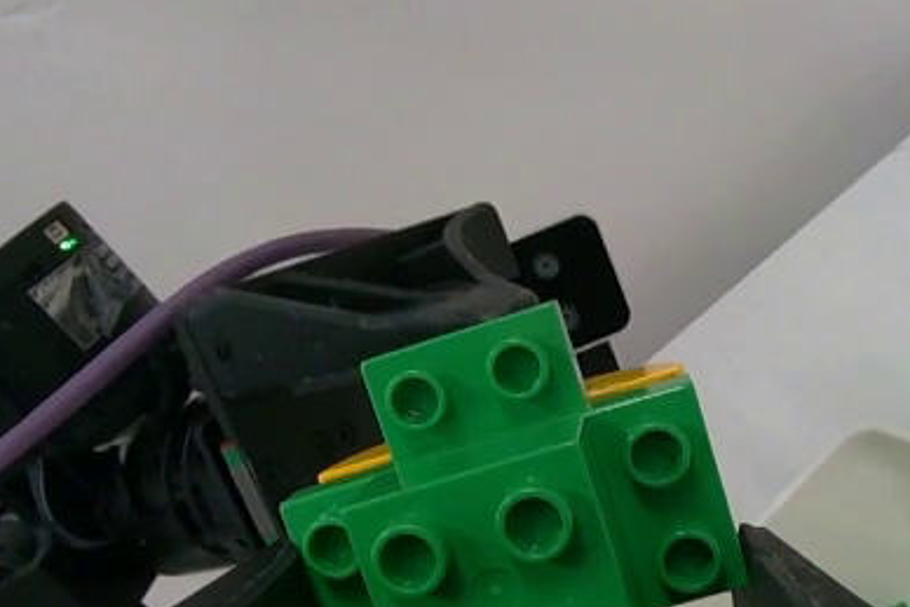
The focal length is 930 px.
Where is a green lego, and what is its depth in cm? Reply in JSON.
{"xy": [489, 573], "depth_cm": 11.8}
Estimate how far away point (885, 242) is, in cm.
62.0
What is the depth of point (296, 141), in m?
0.648
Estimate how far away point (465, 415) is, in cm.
13.2
